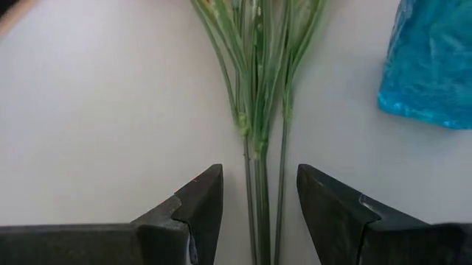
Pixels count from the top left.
If the image were rotated 180 degrees, which side of the blue vase located at <425, 93> would the stem located at <281, 201> be on, right or left?
Answer: right
To crop away whatever lies beyond the blue vase located at <425, 93>, on the side opposite the stem located at <281, 201>, which edge of the image would you trim, left or right?
Answer: right
